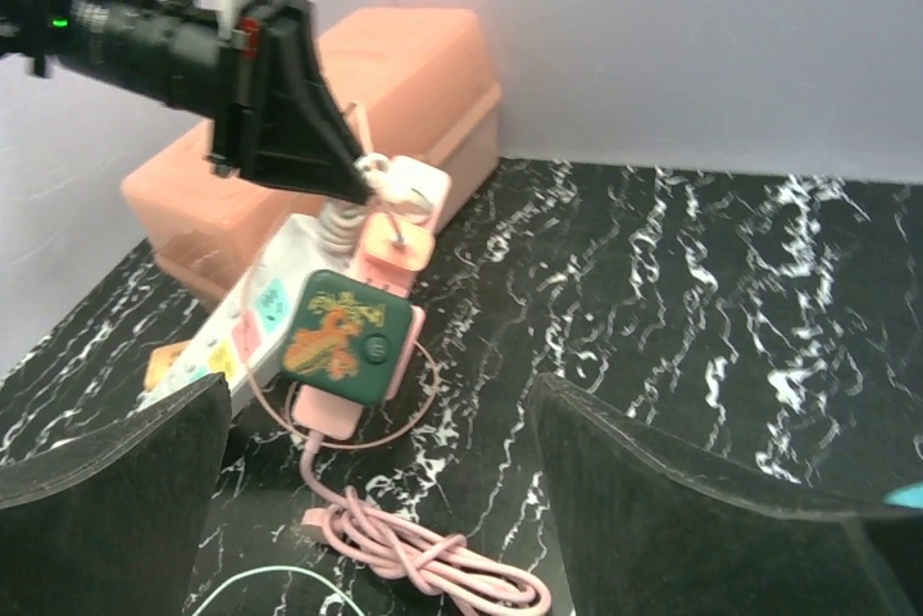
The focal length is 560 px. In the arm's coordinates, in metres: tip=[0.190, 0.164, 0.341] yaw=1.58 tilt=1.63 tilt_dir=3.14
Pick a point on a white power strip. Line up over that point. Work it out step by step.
White power strip: pixel (255, 327)
Spot straight below the gripper: below the picture
Error right in the picture ≈ -0.147 m
Error up in the picture ≈ 0.201 m
Picture right, in the arm's axes = (cos(yaw), sin(yaw)) = (cos(1.58), sin(1.58)) = (-0.009, 1.000)
Picture up, in the arm's axes = (-sin(yaw), cos(yaw)) = (-1.000, -0.009)
Move = error right × picture right + error up × picture up = -0.147 × (-0.009, 1.000) + 0.201 × (-1.000, -0.009) = (-0.200, -0.149) m
Target = tip + move = (0.190, 0.164) + (-0.200, -0.149) = (-0.010, 0.015) m
Distance to move = √((-0.200)² + (-0.149)²) = 0.249 m
Lined up before the move (within 0.02 m)? 0.249 ≥ 0.02, so no
